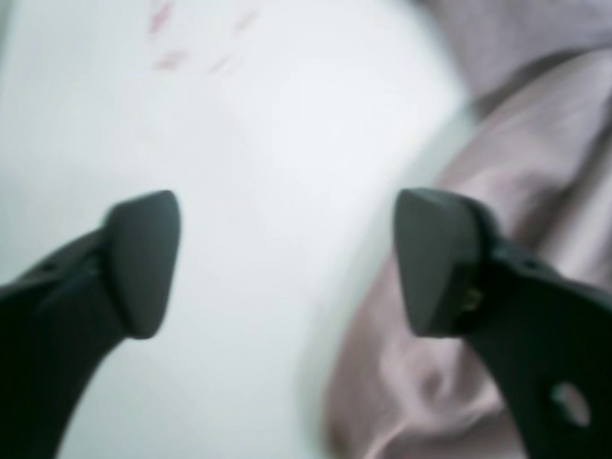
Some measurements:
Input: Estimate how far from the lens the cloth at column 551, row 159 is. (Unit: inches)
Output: Close to 9.4 in.
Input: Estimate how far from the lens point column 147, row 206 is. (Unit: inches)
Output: 3.5 in.
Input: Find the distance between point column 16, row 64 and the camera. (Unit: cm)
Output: 32.8 cm.
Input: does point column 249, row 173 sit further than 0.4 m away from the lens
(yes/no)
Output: no
